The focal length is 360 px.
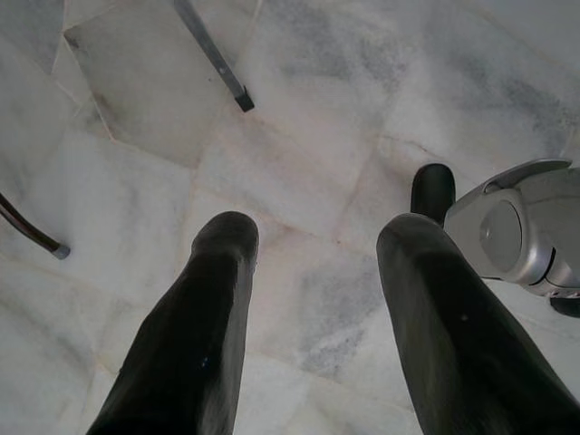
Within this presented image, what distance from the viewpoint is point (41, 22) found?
0.622 meters

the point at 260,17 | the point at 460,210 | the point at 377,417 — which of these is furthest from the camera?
the point at 377,417

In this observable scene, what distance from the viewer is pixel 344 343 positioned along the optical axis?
0.644m

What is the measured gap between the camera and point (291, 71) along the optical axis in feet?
1.946

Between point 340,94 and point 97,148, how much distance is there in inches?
17.22

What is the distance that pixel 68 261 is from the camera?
683 millimetres

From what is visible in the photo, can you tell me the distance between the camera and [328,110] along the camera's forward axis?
0.597 meters

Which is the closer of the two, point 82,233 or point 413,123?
point 413,123

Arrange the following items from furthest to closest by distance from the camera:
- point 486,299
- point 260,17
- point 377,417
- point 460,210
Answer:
point 377,417, point 260,17, point 460,210, point 486,299

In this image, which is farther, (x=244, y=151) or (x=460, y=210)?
(x=244, y=151)

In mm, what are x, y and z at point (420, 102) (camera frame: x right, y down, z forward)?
(208, -191, 581)

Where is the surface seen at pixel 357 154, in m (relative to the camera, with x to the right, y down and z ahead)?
(0.110, -0.110, 0.603)

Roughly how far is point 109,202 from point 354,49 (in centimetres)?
50.4

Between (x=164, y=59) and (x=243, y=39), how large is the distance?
0.139m

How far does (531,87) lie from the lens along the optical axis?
560 millimetres

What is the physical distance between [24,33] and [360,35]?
22.91 inches

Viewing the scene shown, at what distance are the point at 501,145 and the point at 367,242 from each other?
264 millimetres

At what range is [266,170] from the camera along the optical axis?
62.1 centimetres

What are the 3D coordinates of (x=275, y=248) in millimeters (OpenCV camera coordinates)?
(-29, 49, 636)

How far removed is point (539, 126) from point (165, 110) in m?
0.613

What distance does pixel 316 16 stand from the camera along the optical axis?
57.9 centimetres

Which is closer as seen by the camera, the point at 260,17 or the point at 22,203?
the point at 260,17

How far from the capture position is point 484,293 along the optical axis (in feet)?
0.226
